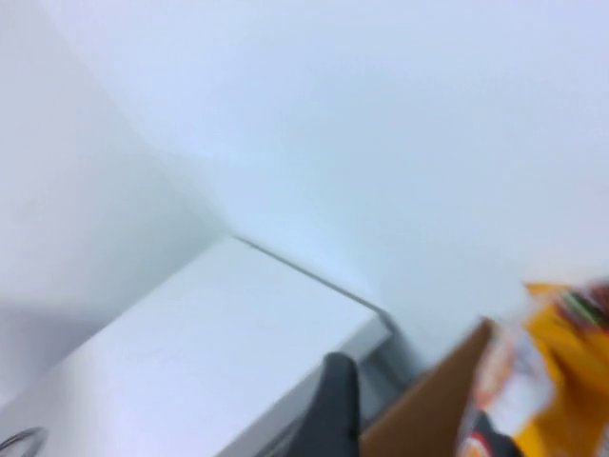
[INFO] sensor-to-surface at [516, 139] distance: 293 millimetres
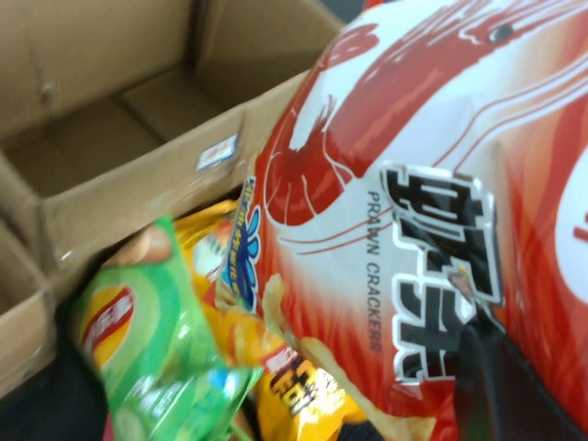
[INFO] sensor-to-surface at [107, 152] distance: 541 millimetres
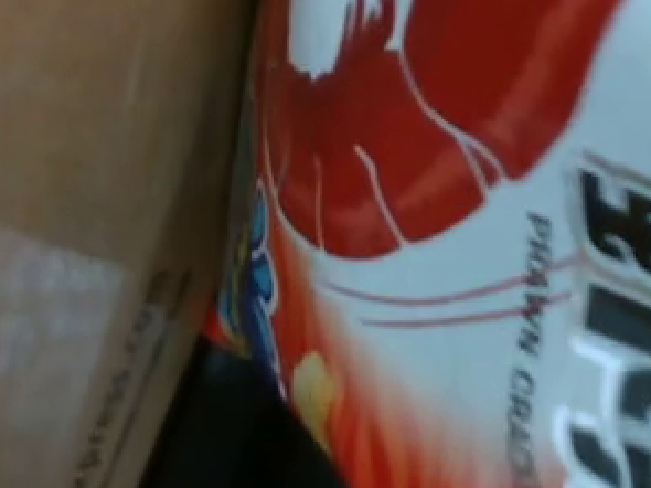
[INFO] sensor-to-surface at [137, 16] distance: 201 millimetres
